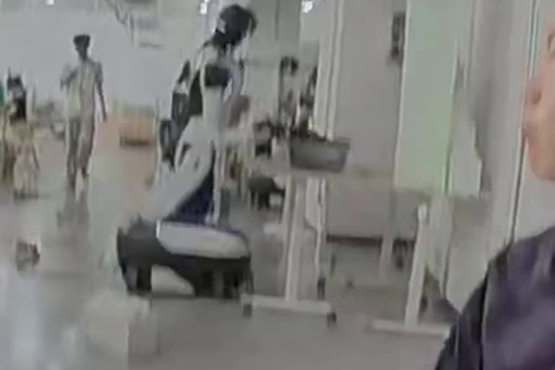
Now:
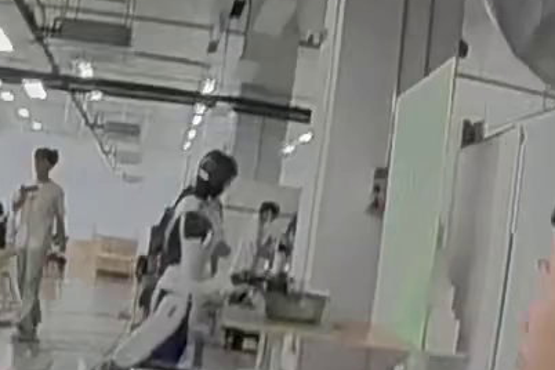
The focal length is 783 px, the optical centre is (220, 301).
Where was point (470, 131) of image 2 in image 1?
out of view
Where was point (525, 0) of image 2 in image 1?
out of view
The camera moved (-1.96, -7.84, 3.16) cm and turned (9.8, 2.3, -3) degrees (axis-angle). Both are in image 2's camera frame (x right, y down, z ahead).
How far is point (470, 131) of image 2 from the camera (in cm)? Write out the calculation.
Same point in image 1: out of view, so can't triangulate
Estimated depth ≈ 411.0 cm
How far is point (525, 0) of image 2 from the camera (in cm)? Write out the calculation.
Same point in image 1: out of view, so can't triangulate
Estimated depth ≈ 91.1 cm
